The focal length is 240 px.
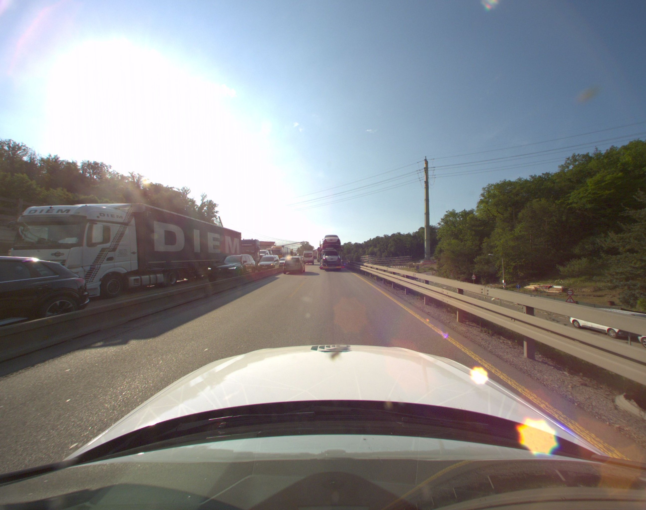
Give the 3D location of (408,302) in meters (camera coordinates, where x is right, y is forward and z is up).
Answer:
(2.55, 7.57, -1.52)

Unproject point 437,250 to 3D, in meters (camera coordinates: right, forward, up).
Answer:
(34.90, 76.56, 1.02)

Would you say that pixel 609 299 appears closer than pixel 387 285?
No

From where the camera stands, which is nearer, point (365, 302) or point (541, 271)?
point (365, 302)

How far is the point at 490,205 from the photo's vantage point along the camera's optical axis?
61550 mm

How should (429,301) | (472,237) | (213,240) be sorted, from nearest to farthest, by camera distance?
1. (429,301)
2. (213,240)
3. (472,237)

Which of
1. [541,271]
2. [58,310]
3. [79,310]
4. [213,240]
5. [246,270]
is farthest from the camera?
[541,271]

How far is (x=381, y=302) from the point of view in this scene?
7763 mm

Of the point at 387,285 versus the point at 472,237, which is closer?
the point at 387,285

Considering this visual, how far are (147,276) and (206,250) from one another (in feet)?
19.3

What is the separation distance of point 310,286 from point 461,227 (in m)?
79.5

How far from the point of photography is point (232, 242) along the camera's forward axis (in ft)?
72.6

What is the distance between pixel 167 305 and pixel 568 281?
55779mm

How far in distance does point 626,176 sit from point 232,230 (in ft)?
236

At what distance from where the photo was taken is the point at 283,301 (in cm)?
811

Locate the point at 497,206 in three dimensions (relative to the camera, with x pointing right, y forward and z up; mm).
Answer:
(44005, 62624, 12115)

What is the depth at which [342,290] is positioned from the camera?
10.6m

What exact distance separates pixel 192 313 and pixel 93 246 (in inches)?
230

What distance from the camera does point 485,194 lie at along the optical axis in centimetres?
6493

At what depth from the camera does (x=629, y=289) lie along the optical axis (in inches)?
766

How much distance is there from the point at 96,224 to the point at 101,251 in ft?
3.42

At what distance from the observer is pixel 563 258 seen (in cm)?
4628

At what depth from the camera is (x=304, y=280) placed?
612 inches
